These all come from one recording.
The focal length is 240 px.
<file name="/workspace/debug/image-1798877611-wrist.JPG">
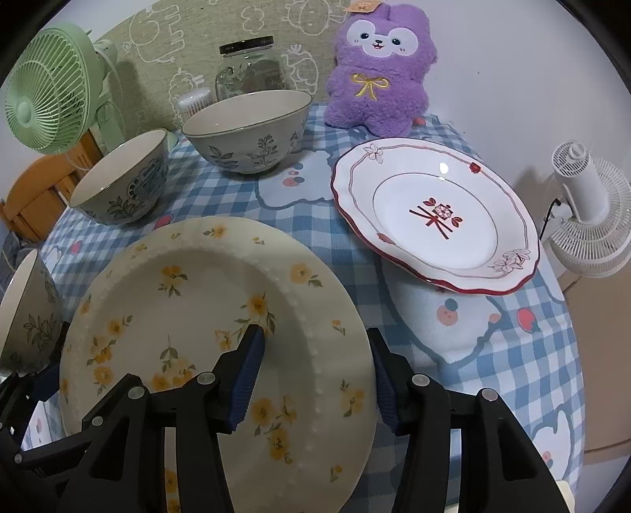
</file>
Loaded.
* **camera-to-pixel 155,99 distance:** 29.2 cm.
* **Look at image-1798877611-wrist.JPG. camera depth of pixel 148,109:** 30.3 cm.
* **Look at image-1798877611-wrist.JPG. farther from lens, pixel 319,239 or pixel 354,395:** Pixel 319,239.
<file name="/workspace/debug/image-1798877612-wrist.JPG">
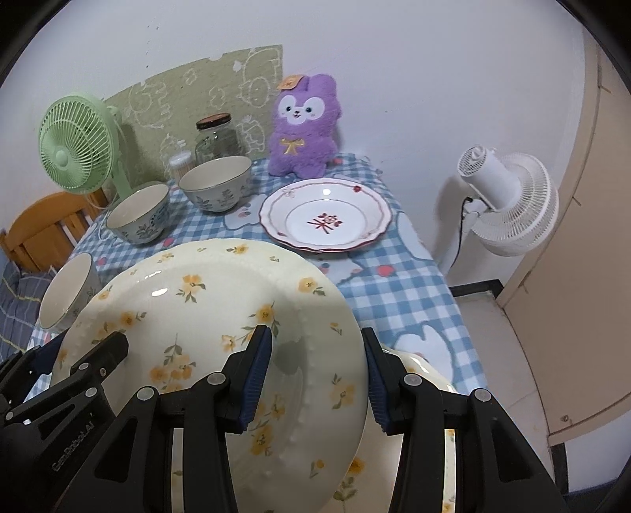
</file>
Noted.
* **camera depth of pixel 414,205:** 66.8 cm.
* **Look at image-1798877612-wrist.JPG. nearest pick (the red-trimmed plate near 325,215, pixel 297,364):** Pixel 297,364.
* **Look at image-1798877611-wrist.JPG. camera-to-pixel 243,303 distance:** 13.7 cm.
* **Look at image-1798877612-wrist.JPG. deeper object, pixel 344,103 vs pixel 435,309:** Pixel 344,103.
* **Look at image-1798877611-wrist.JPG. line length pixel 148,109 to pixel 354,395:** 53.6 cm.
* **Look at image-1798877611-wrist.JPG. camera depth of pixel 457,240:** 16.6 cm.
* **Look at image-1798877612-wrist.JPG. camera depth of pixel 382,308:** 24.7 cm.
